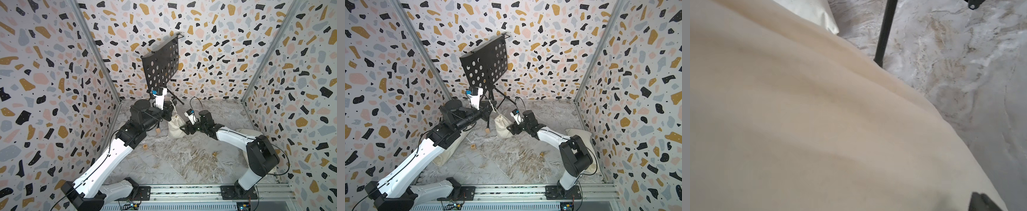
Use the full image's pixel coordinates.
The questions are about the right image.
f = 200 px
At what distance from the camera does the spot at pixel <826, 204> appear? -> 7.9 cm
The spot at pixel <1000, 47> and the spot at pixel <959, 33>: which of them is farther from the lens? -> The spot at pixel <959, 33>
Farther one, the spot at pixel <938, 101> or the spot at pixel <811, 202>? -> The spot at pixel <938, 101>
How far does the spot at pixel <972, 36> lie from the point of view of this shot? -> 27.1 cm
